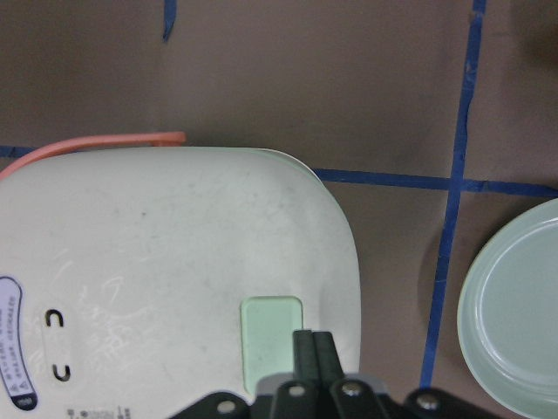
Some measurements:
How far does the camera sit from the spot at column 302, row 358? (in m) 0.136 m
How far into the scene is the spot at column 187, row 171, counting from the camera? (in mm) 166 mm
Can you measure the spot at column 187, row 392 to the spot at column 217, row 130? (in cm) 22.1 cm
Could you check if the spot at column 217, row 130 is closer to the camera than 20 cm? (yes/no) No
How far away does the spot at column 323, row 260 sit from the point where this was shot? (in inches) 6.6 in
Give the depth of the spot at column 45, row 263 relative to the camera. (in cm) 16.8 cm
